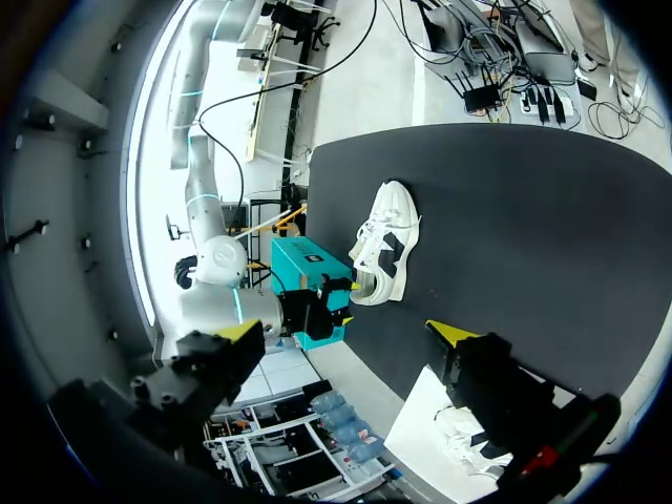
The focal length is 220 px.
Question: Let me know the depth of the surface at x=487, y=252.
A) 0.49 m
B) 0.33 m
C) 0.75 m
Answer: B) 0.33 m

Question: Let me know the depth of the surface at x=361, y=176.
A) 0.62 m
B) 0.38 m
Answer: A) 0.62 m

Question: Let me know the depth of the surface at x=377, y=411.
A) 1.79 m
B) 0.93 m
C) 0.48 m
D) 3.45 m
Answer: A) 1.79 m

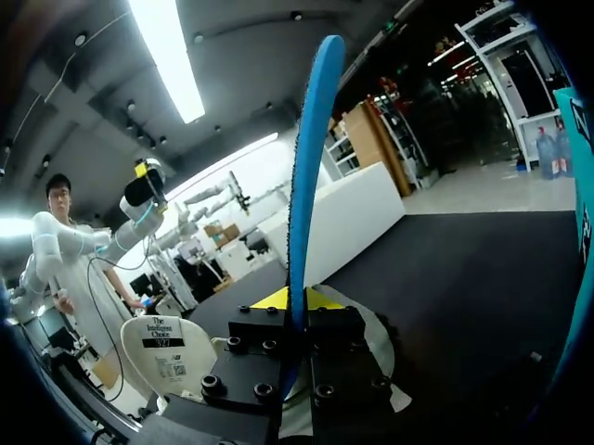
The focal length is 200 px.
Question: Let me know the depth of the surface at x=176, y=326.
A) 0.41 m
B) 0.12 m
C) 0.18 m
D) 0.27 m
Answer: B) 0.12 m

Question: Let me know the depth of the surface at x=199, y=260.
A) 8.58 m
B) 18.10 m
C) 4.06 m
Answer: C) 4.06 m

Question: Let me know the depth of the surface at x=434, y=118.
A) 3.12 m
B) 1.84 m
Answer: A) 3.12 m

